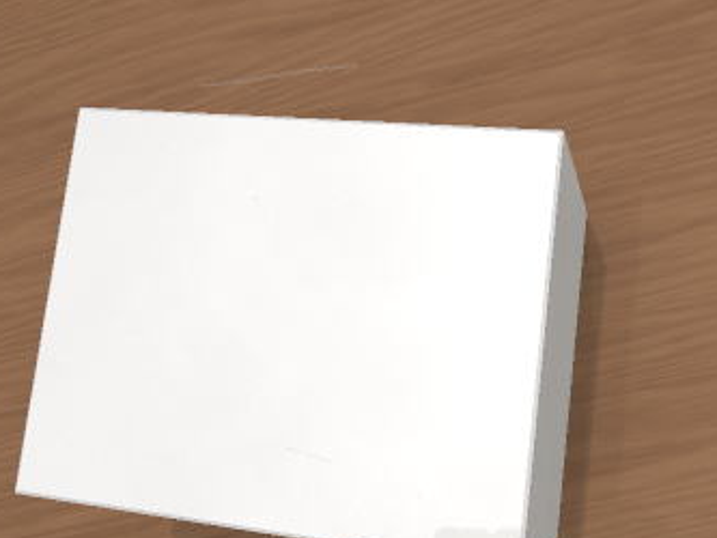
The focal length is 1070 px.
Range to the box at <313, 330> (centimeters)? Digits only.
21.8
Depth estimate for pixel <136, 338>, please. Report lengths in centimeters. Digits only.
22.8
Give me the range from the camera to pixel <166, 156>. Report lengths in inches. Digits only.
9.2
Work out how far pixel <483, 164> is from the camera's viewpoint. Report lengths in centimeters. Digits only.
21.4
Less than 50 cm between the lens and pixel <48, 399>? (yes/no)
Yes.
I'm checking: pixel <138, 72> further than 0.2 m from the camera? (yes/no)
Yes.
